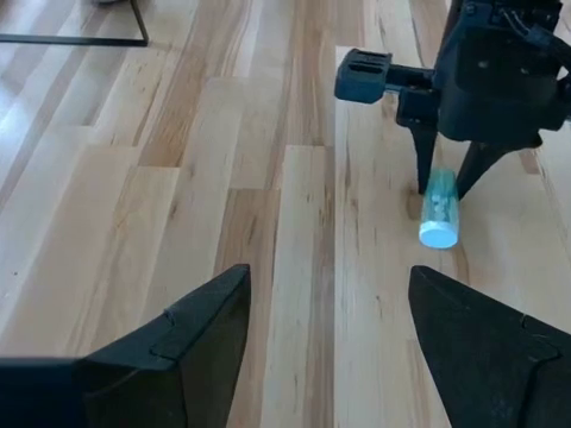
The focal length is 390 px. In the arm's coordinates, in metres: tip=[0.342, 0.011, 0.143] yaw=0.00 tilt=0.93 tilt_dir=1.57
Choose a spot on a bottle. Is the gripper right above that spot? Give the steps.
Bottle: at (438, 227)
Going straight down, the gripper lands at: (320, 384)
Gap right in the picture ~ 0.083 m
Gap up in the picture ~ 0.097 m
Picture right, in the arm's axes = (cos(yaw), sin(yaw)) = (cos(0.00), sin(0.00)) = (1.000, 0.000)
Picture up, in the arm's axes = (-sin(yaw), cos(yaw)) = (0.000, 1.000)
Move = gap right * picture right + gap up * picture up = 0.083 * (1.000, 0.000) + 0.097 * (0.000, 1.000) = (0.083, 0.097) m
Target = tip + move = (0.342, 0.011) + (0.083, 0.097) = (0.425, 0.108) m
Length of the move = sqrt(0.083**2 + 0.097**2) = 0.128 m
Lined up (within 0.02 m)? 0.128 >= 0.02, so no
